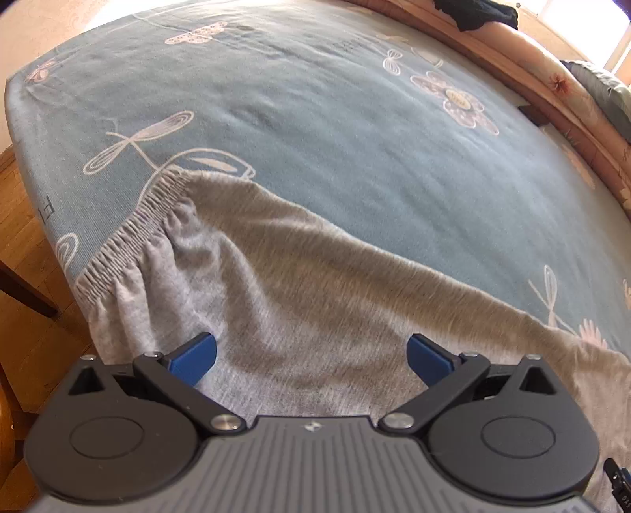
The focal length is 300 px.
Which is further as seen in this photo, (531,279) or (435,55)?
(435,55)

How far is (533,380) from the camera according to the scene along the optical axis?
2.75 inches

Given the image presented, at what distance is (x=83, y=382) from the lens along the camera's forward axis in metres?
0.067

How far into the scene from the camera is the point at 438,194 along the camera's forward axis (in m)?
0.261

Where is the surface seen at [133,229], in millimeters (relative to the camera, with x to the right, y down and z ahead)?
(-98, -20, 138)

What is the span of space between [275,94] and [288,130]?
68 millimetres

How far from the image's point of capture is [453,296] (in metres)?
0.192

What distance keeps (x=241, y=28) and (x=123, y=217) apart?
0.431 m

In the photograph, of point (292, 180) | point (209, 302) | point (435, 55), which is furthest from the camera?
point (435, 55)

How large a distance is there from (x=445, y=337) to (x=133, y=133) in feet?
1.064

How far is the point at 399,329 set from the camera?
0.592ft

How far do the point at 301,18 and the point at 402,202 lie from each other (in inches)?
20.74

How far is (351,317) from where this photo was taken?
0.180 metres

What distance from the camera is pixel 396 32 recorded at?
1.813ft

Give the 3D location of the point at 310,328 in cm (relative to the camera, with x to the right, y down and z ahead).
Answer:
(-0.1, 3.8, 17.6)

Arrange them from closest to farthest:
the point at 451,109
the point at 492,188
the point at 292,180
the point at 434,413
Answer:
the point at 434,413, the point at 292,180, the point at 492,188, the point at 451,109

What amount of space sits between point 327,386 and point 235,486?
0.128 m

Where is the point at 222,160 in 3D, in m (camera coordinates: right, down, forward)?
(-0.076, -0.089, 0.228)

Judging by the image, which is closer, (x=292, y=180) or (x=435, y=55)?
(x=292, y=180)

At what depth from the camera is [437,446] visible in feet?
0.162

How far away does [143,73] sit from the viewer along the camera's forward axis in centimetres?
27.8

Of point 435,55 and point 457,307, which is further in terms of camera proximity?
point 435,55

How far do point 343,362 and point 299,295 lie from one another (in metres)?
0.049
